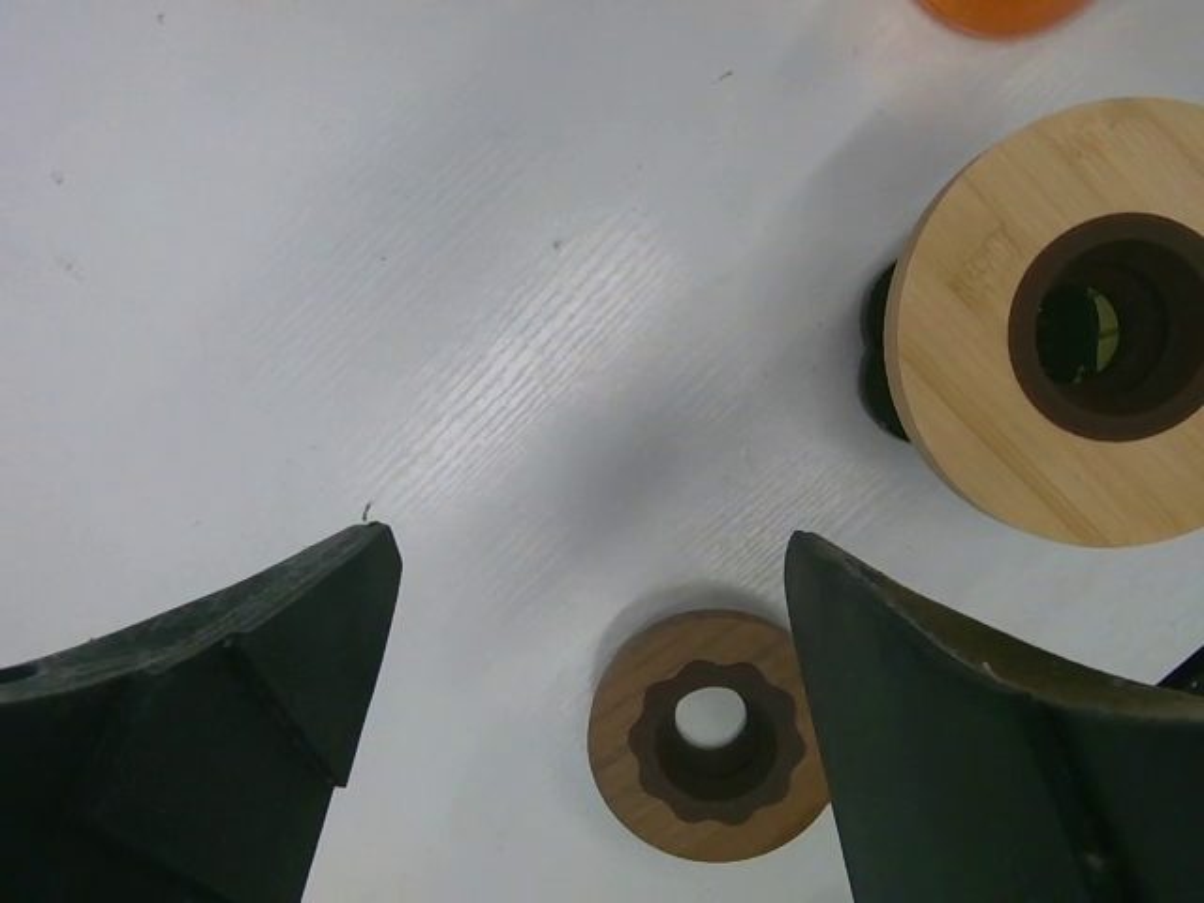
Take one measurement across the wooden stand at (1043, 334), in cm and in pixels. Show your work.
Physical size ≈ 11.2 cm
Edge pixels: (1043, 119), (1043, 537)
Size in the image = 537 - 119 = 418 px
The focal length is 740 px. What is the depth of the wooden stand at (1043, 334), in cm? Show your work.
Depth = focal length * physical size / size in the image = 740 * 11.2 / 418 = 19.8 cm
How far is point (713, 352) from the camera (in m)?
0.293
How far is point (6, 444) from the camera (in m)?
0.304
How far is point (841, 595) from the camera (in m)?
0.109
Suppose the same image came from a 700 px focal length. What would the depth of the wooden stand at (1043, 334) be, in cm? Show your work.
Depth = focal length * physical size / size in the image = 700 * 11.2 / 418 = 18.8 cm
